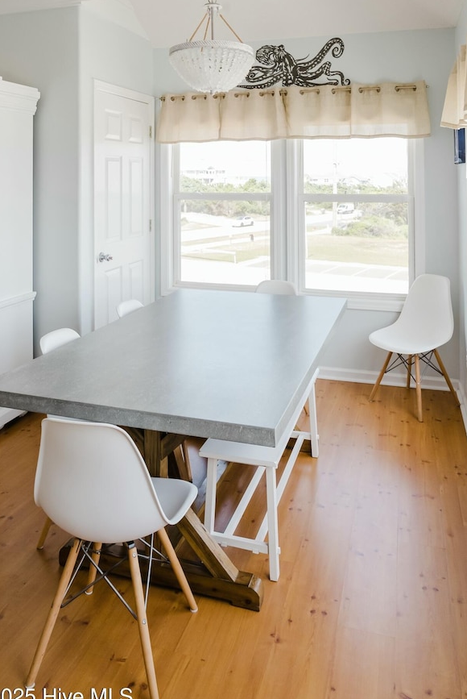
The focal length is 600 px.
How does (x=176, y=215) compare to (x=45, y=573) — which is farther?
(x=176, y=215)

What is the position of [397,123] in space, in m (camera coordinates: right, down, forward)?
(1.15, -1.59, 4.25)

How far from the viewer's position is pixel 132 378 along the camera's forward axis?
6.65 ft

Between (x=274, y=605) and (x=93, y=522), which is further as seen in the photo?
(x=274, y=605)

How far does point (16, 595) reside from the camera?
83.6 inches

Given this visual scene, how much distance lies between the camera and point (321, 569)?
2.28 metres

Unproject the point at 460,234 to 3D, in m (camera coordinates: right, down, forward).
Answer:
(1.56, -0.79, 4.17)

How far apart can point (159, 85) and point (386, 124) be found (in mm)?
1800

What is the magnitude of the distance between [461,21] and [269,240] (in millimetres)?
1944

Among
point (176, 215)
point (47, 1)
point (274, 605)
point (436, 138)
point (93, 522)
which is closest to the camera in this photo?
point (93, 522)

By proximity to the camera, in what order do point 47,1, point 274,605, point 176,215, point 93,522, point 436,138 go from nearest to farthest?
point 93,522
point 274,605
point 47,1
point 436,138
point 176,215

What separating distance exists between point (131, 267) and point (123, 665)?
10.7 feet

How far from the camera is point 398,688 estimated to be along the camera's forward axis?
67.8 inches

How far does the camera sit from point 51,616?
1.71 meters

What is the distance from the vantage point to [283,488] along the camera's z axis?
9.21 feet

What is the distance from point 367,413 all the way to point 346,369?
79 cm

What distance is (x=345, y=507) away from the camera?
9.03ft

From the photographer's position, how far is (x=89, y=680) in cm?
175

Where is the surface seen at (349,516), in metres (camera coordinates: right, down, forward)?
(0.51, 0.73, 2.67)

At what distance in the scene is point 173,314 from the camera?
313 cm

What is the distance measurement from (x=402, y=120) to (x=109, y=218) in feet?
7.08

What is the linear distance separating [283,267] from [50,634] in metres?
3.51

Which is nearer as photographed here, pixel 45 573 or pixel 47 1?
pixel 45 573
